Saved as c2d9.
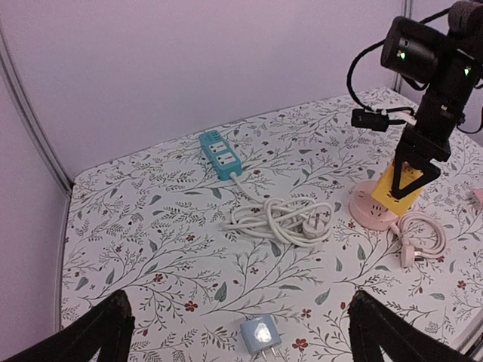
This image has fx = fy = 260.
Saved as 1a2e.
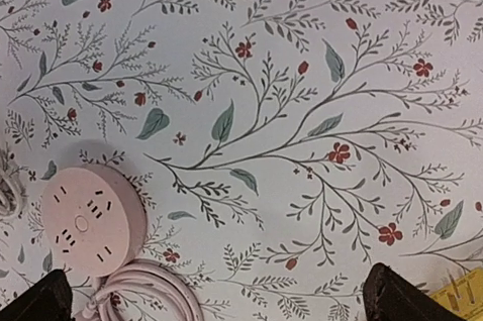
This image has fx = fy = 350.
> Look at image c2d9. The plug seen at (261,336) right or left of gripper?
Right
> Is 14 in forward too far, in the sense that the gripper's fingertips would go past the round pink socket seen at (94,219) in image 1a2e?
Yes
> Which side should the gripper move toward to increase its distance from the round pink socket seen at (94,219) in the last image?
Right
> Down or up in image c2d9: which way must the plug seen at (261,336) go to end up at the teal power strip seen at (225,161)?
Up
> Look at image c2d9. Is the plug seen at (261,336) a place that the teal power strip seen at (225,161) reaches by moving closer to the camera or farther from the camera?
Closer
